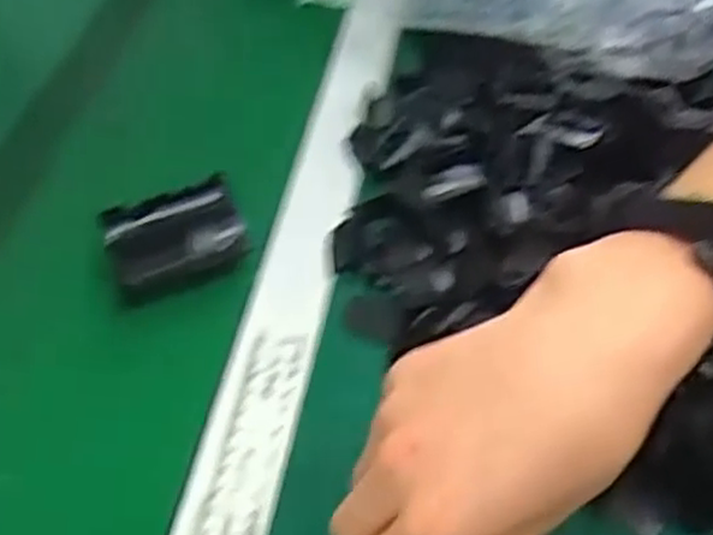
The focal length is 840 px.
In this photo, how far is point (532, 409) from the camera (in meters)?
0.274

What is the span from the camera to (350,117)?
60.8cm

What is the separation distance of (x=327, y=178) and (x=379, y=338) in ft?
0.689

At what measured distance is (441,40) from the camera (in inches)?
20.74

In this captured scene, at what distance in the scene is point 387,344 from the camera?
421mm

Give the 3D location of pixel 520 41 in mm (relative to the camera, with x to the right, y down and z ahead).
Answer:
(96, -134, 510)

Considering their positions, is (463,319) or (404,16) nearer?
(463,319)

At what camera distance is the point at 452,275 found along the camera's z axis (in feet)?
1.404

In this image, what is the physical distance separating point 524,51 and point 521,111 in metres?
0.043

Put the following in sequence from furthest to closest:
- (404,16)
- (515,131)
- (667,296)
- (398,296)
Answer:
(404,16)
(515,131)
(398,296)
(667,296)

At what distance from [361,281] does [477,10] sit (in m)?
0.180

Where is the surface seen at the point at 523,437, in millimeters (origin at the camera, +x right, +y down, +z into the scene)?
(53, 54, 272)

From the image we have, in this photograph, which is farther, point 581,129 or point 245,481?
point 581,129

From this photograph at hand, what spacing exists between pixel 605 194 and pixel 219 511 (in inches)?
9.75

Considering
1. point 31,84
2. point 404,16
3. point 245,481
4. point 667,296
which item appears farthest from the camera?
point 31,84

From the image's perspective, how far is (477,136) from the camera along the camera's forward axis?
49.1cm

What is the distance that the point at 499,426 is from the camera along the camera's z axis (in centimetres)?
27.4

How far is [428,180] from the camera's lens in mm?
476

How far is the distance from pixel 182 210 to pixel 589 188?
230mm

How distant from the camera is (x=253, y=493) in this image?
1.237 ft

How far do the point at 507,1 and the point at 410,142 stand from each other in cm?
10.0

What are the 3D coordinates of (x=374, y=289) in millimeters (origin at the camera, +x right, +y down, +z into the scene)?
(9, 12, 448)
